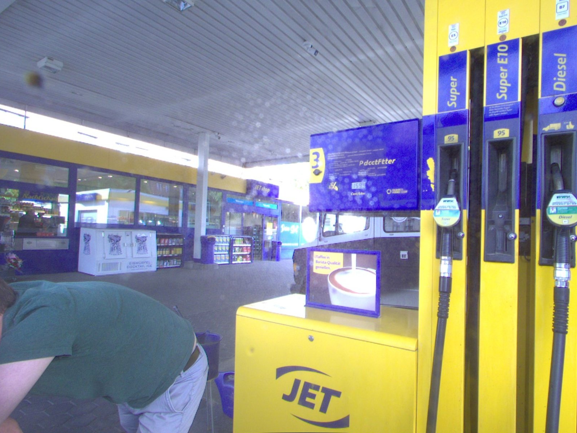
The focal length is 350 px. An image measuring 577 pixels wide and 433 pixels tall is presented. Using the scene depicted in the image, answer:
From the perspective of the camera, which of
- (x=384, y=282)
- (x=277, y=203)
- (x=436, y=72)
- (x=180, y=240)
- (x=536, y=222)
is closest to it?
(x=536, y=222)

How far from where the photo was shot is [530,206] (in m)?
1.19

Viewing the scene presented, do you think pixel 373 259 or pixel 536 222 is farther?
pixel 373 259

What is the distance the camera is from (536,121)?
1008 millimetres

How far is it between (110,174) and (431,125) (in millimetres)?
12273

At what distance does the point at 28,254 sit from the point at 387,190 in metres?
10.4

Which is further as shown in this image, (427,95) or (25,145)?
(25,145)

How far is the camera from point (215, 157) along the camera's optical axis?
16.2 metres

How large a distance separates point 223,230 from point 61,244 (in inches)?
231

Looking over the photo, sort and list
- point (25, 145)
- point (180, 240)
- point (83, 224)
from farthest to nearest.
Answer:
point (180, 240), point (83, 224), point (25, 145)

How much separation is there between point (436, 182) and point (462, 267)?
3.93m

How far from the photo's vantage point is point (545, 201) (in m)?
1.16

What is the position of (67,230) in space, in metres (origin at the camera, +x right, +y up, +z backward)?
(-5.98, -0.36, -9.89)

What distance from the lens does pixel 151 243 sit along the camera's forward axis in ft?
35.9

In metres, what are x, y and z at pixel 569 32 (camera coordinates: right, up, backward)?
(0.80, 0.50, -0.98)

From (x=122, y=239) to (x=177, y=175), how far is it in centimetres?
329

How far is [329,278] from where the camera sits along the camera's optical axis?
259 inches

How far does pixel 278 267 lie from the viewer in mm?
14129

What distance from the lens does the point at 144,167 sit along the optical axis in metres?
11.6

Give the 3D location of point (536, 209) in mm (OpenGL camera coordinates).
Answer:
(768, 21, -1066)

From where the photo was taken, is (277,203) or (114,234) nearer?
(114,234)

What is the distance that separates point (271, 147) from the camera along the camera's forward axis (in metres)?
14.3

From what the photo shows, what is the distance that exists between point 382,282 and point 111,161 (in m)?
8.92
